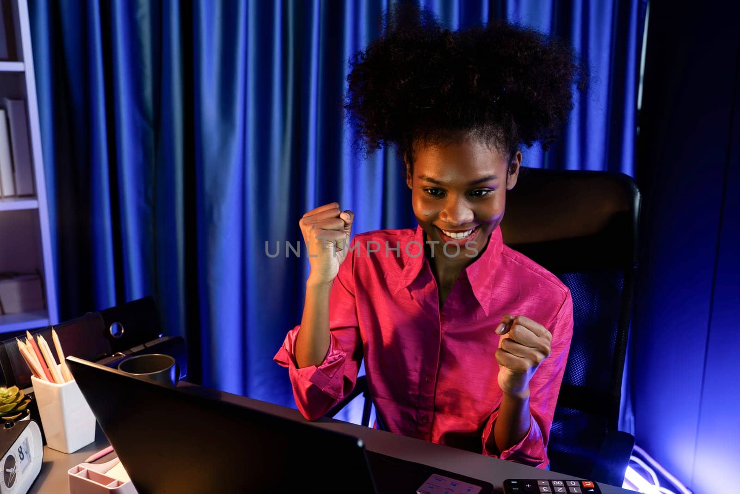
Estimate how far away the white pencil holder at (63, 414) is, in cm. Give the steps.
Opposite edges: (53, 383), (71, 453)
Real size parallel to the image plane ≈ 11.5 cm
Size in pixels = √((71 - 53)² + (453 - 383)²) = 72 px
Focal length ≈ 520 px
Depth = focal length × real size / size in pixels = 520 × 11.5 / 72 = 83.1 cm
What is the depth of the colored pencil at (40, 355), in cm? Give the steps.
Opposite edges: (26, 332), (53, 382)
Real size parallel to the image plane ≈ 9.3 cm
Size in pixels = √((53 - 26)² + (382 - 332)²) = 57 px
Depth = focal length × real size / size in pixels = 520 × 9.3 / 57 = 84.8 cm
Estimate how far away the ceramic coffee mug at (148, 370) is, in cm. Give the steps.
Opposite edges: (119, 363), (177, 381)
Real size parallel to the image plane ≈ 10.3 cm
Size in pixels = √((177 - 119)² + (381 - 363)²) = 61 px
Depth = focal length × real size / size in pixels = 520 × 10.3 / 61 = 87.8 cm
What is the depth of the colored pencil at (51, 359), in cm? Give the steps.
Opposite edges: (40, 335), (61, 383)
Real size parallel to the image plane ≈ 8.4 cm
Size in pixels = √((61 - 40)² + (383 - 335)²) = 52 px
Depth = focal length × real size / size in pixels = 520 × 8.4 / 52 = 84.0 cm
